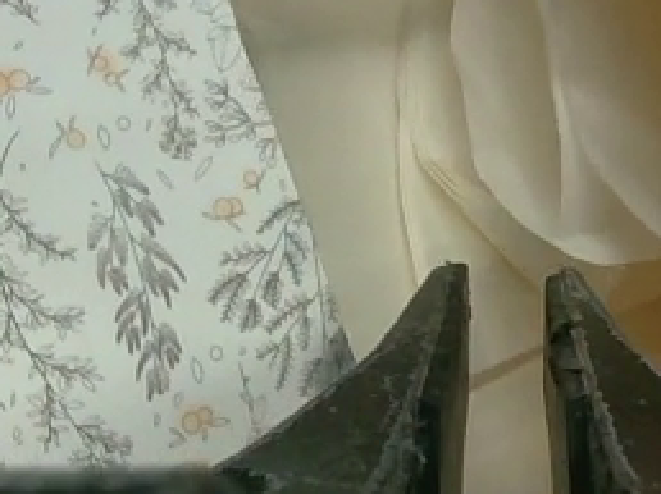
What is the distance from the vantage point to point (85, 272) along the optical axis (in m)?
0.472

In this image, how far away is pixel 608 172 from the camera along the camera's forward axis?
138mm

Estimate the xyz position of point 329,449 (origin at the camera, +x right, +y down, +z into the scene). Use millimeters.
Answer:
(0, 17, 86)

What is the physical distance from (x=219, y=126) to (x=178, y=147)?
0.023m

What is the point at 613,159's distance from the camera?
0.138 metres

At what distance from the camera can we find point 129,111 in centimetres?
49.5

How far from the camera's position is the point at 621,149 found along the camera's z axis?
138 millimetres

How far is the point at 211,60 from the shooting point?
0.513 m

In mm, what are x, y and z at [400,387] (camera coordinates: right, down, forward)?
(7, 14, 100)

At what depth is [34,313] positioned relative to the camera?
463 millimetres

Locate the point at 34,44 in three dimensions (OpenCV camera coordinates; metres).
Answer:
(-0.134, -0.095, 0.491)

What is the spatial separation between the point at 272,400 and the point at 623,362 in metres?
0.386

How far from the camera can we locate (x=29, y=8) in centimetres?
49.4

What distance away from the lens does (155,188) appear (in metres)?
0.490
